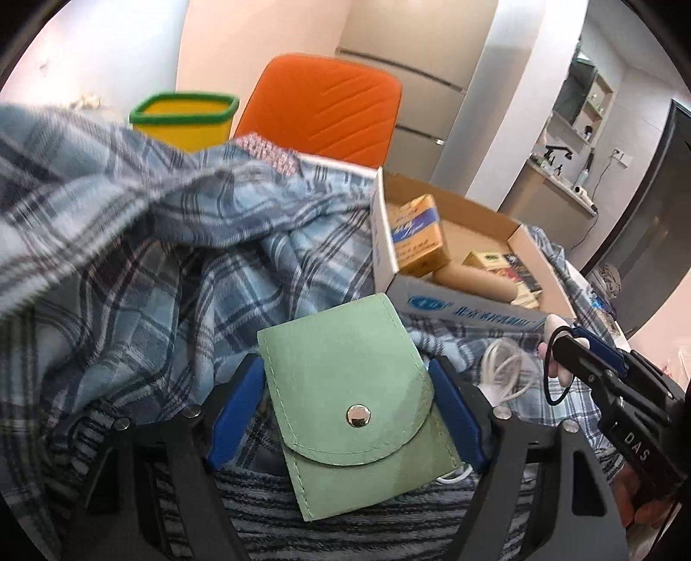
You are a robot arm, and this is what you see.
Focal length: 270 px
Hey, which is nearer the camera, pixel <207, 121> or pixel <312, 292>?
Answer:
pixel <312, 292>
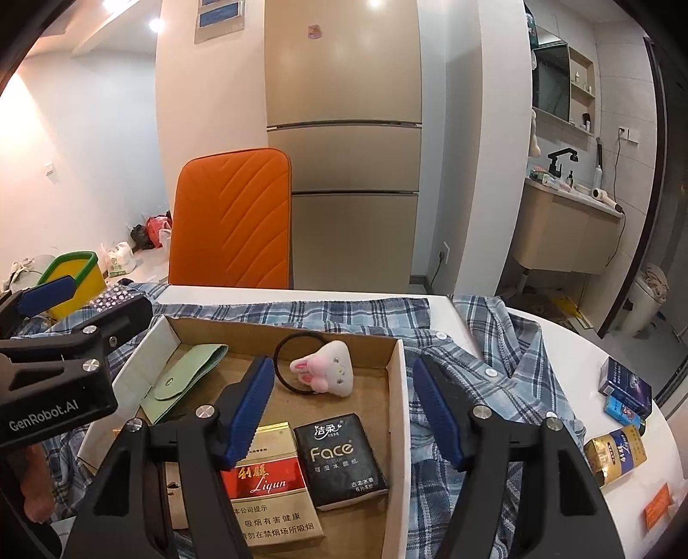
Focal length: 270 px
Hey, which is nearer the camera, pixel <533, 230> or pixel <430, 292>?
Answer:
pixel <533, 230>
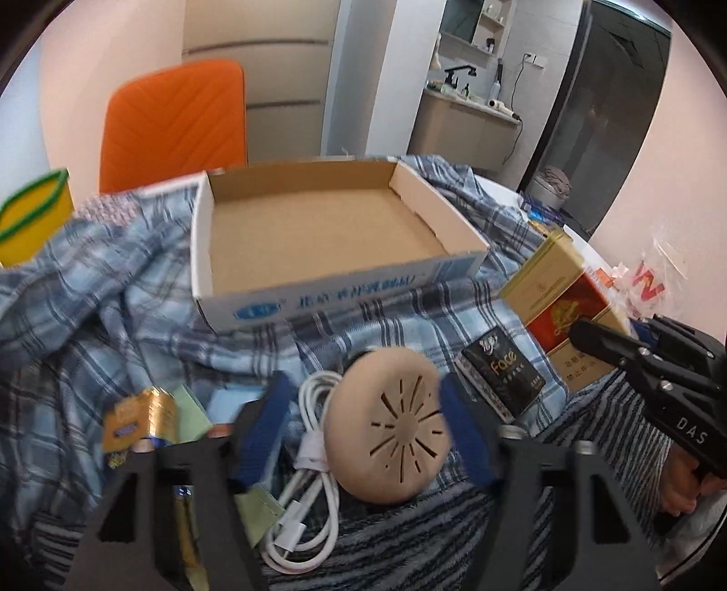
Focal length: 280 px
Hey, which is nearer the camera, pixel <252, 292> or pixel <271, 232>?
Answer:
pixel <252, 292>
